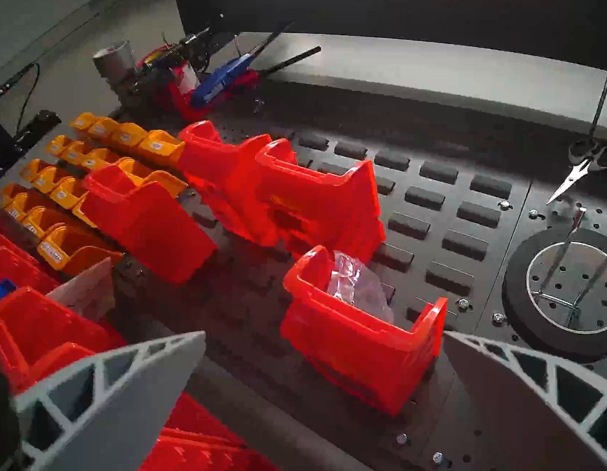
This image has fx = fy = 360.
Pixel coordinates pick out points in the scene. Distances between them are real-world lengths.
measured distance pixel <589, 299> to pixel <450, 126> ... 32.5 cm
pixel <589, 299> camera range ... 32.4 cm
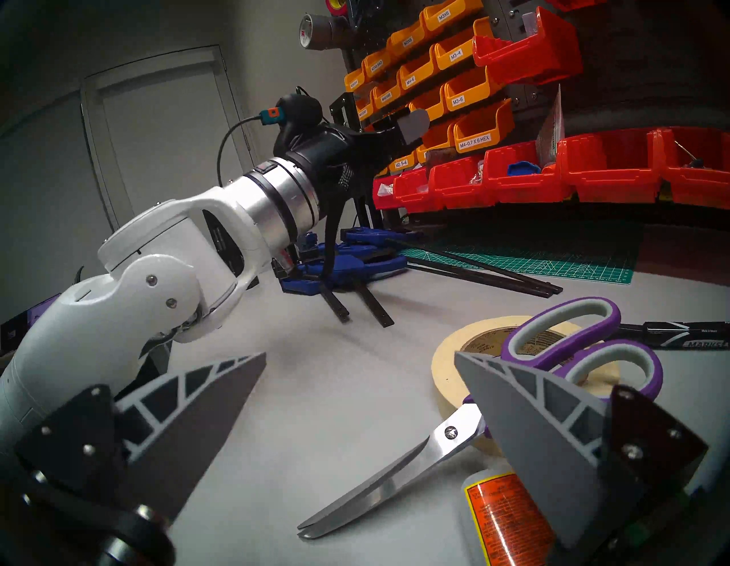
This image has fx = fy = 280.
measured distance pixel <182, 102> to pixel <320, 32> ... 178.1 cm
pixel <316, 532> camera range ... 11.9 cm
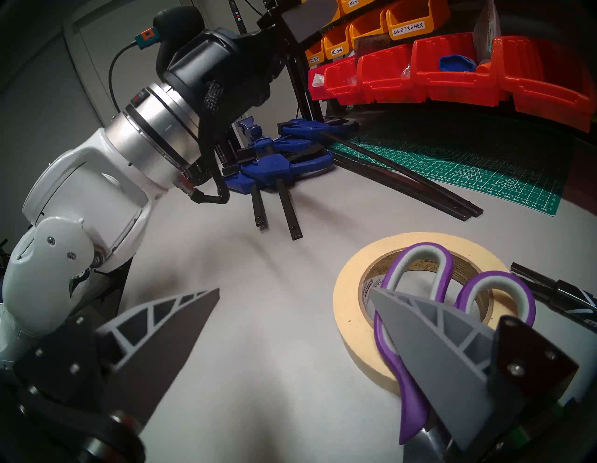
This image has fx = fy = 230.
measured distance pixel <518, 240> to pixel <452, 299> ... 8.8 cm
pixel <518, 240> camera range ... 15.8 cm
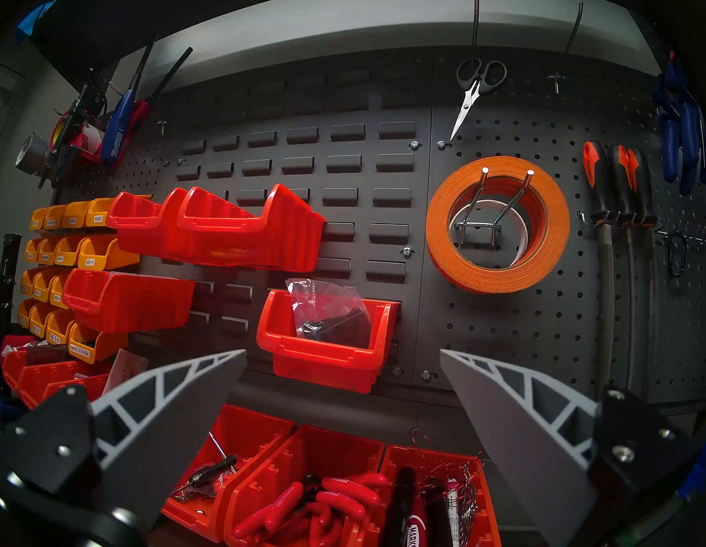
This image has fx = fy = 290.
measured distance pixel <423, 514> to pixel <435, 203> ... 27.5 cm
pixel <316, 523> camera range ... 21.0 cm
